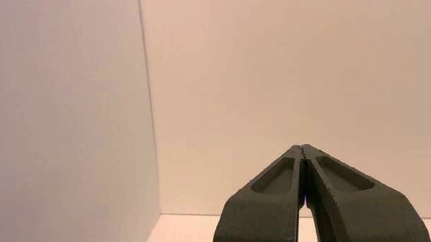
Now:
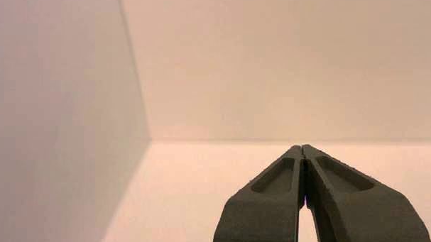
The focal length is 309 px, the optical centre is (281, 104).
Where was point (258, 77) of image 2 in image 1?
[269, 150]
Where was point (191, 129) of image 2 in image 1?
[202, 201]
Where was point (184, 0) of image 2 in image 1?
[206, 80]
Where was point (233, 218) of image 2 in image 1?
on the gripper
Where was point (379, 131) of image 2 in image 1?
hidden
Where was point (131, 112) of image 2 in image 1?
[147, 182]
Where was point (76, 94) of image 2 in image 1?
[102, 164]
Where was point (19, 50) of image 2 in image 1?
[64, 124]
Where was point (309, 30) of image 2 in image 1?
[317, 108]
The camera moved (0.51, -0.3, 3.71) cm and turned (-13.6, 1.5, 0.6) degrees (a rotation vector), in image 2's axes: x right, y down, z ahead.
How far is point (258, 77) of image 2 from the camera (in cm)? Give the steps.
Same point in image 1: (269, 150)
Lens distortion: small
Without the rotation = (269, 150) rotated by (13.6, -1.5, -0.6) degrees = (261, 76)
Parallax in x = 261 - 258 = 3 px, too small to triangulate
Depth ≈ 61.9 cm
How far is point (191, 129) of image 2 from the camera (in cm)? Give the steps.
Same point in image 1: (202, 201)
Lens distortion: small
Without the rotation = (202, 201) rotated by (13.6, -1.5, -0.6) degrees = (198, 126)
Parallax in x = 198 - 191 = 7 px, too small to triangulate
Depth ≈ 68.4 cm
